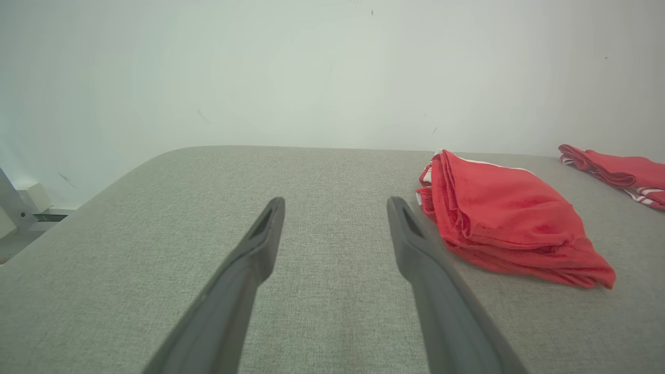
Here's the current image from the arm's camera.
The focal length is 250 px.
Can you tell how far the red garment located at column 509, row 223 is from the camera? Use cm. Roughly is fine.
22

